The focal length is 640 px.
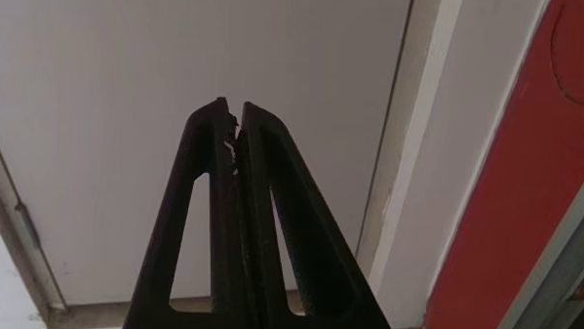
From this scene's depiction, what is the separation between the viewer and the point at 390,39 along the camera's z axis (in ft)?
2.48

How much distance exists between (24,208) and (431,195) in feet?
1.90

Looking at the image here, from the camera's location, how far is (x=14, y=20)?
2.091ft

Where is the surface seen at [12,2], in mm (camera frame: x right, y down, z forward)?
(-290, -170, 621)

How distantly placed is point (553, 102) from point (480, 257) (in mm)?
286

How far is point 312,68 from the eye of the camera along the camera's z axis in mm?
765

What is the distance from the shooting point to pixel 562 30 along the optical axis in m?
0.69

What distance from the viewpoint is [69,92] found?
0.73 m

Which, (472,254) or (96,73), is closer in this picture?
(96,73)

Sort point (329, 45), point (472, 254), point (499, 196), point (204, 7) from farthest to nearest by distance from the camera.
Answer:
point (472, 254), point (499, 196), point (329, 45), point (204, 7)

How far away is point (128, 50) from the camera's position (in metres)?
0.69

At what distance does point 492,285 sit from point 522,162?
19.3cm

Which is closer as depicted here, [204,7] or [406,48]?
[204,7]

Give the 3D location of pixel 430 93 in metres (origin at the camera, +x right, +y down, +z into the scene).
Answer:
(0.161, -0.087, 0.795)

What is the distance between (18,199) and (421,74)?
565 millimetres

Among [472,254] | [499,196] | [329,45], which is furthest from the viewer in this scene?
[472,254]

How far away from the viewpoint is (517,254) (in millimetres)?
817

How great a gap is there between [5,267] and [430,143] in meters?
0.65

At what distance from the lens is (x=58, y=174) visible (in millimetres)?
830

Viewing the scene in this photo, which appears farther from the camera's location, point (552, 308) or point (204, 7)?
point (552, 308)

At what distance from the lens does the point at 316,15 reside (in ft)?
2.32

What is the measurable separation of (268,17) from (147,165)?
0.904ft

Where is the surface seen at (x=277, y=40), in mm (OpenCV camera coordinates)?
(-18, -142, 724)
